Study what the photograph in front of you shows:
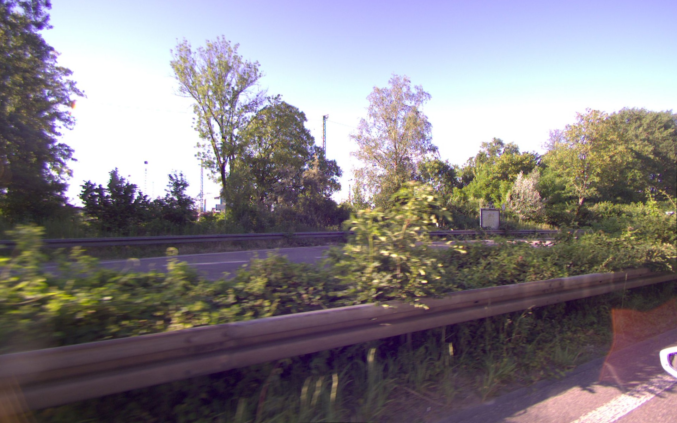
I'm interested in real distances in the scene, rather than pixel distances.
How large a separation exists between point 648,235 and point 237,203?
18.4m

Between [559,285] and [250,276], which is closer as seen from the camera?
[559,285]

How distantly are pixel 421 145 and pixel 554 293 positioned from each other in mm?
24823

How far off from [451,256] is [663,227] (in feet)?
18.1

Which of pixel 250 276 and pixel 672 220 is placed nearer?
pixel 672 220

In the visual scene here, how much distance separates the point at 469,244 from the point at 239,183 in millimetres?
17734

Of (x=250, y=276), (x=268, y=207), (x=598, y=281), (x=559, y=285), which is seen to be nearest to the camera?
(x=559, y=285)

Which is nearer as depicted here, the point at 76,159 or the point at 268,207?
the point at 268,207

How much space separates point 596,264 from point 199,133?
129ft

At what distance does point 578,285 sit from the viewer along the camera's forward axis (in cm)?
465

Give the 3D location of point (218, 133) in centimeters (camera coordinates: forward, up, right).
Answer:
(3590, 805, -1269)

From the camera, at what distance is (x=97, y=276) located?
9.40m

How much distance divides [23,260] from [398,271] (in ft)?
9.26

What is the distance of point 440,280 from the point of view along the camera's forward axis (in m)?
3.73

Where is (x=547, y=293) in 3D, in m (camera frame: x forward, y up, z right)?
(4.25, -0.94, 2.52)

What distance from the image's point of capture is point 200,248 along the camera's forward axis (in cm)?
1556

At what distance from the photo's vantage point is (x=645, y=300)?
225 inches

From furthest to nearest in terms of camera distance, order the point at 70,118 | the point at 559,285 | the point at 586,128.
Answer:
the point at 586,128
the point at 70,118
the point at 559,285

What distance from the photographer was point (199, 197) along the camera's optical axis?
61.8ft

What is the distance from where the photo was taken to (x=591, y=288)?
15.7 feet

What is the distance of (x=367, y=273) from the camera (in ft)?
9.66

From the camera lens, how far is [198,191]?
1882 centimetres

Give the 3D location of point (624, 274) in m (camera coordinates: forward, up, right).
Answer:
(5.43, -0.91, 4.44)
